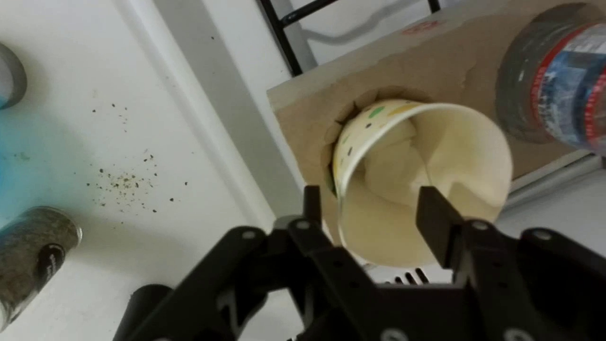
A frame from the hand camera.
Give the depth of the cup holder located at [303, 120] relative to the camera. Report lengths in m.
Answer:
The camera is 0.193 metres from the cup holder located at [303, 120].
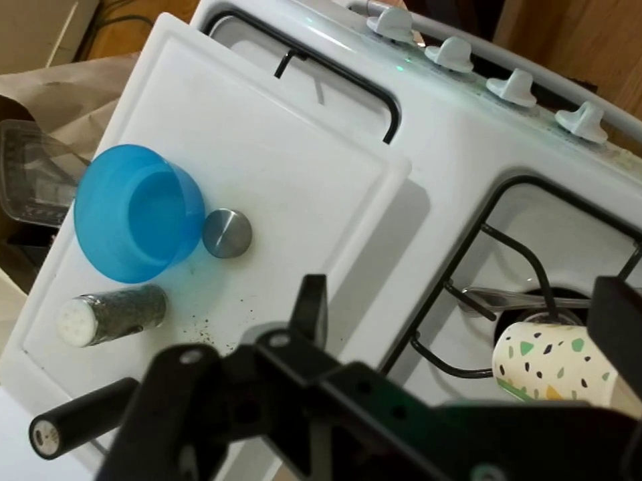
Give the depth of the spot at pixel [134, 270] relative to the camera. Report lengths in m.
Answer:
The camera is 0.468 metres from the spot at pixel [134, 270].
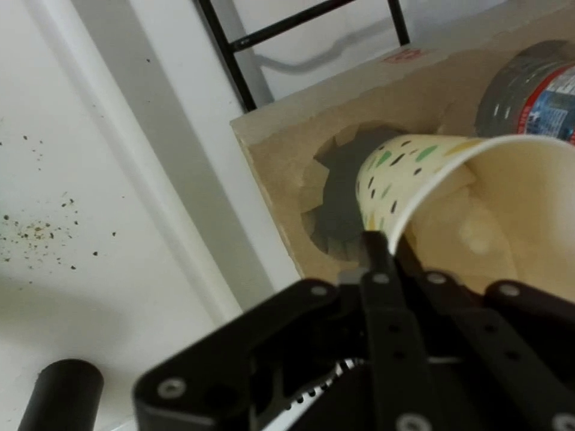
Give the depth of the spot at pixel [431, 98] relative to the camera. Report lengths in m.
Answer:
The camera is 0.228 metres from the spot at pixel [431, 98].
